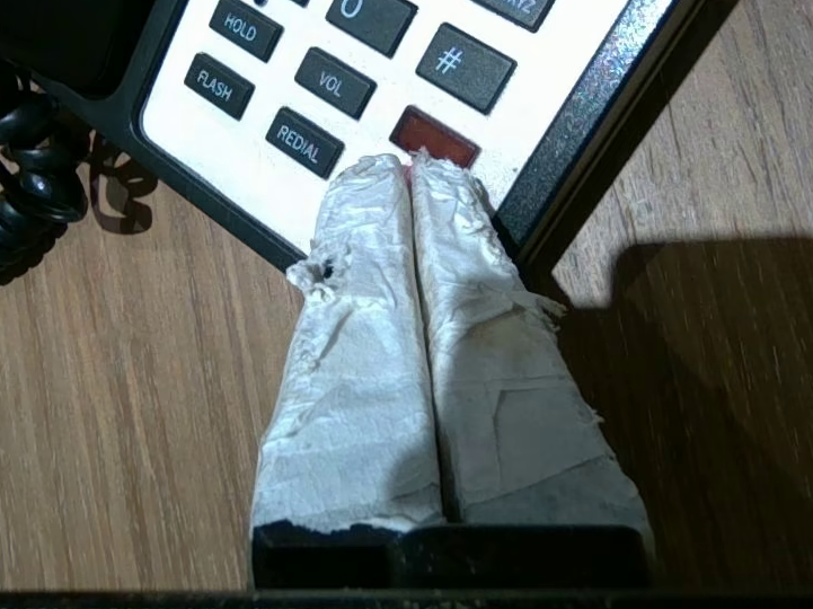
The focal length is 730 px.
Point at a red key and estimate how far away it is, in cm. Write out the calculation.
Location: (435, 134)
Edges: (398, 122), (471, 164)
Span in pixels = √((471 − 398)² + (164 − 122)²) = 84 px
Actual span ≈ 1.5 cm
Depth = focal length × actual span ÷ span in pixels = 730 × 1.5 ÷ 84 = 13.0 cm
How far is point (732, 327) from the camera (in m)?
0.14
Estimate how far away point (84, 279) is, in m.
0.20
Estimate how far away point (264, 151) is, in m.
0.14
